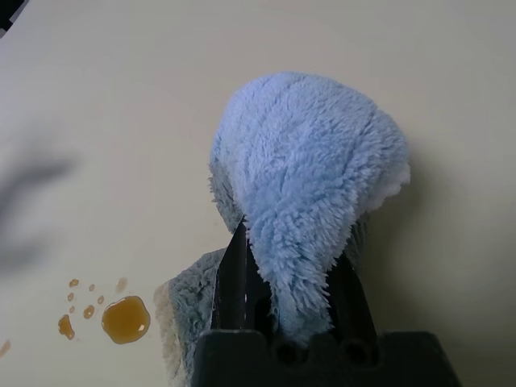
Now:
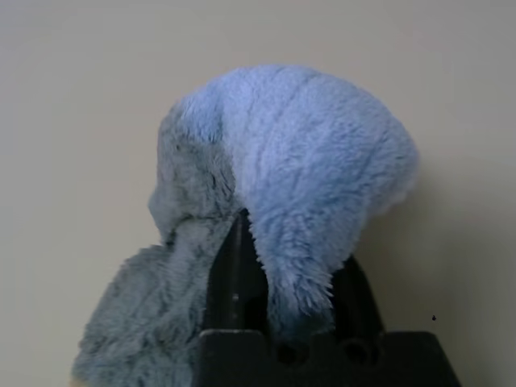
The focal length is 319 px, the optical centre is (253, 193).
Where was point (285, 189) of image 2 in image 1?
moved
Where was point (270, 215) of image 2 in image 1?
moved
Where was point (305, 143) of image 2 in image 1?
moved
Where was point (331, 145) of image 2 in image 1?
moved
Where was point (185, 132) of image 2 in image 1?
moved
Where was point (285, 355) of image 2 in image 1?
on the gripper
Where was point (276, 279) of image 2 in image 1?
moved
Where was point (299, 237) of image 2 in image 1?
moved
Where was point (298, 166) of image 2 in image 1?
moved
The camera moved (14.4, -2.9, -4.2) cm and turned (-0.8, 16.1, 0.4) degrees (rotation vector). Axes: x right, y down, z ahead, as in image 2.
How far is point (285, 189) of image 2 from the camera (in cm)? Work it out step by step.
In image 1: it moved, so can't triangulate
Estimated depth: about 8.0 cm
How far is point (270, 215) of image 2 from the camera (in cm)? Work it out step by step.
In image 1: it moved, so can't triangulate
Estimated depth: about 8.1 cm
